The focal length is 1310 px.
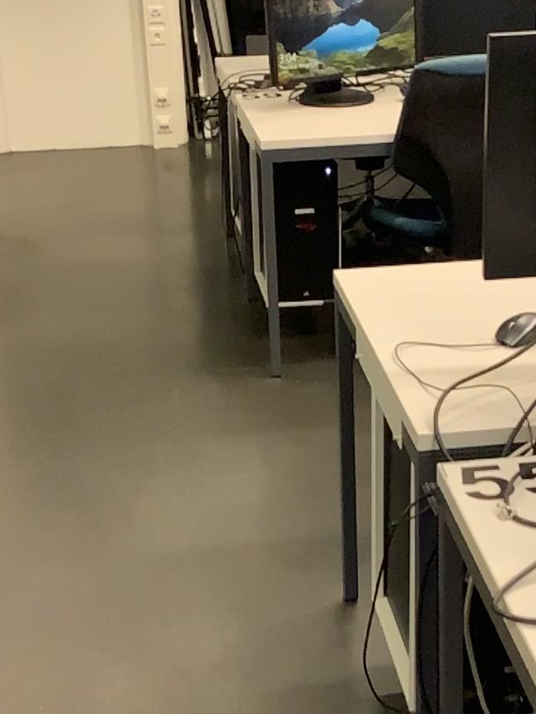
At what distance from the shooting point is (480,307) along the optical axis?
89.6 inches

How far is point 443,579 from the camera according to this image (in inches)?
72.2

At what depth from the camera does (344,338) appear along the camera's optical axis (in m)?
2.67

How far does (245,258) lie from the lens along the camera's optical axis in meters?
4.07

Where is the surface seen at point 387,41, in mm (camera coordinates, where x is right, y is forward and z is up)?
(389, 4277, 1026)

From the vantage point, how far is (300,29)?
4.19 m

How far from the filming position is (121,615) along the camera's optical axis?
2.77 m

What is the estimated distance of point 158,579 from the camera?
2.91m

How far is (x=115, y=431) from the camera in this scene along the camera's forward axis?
12.0 feet

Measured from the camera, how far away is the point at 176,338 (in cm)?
433
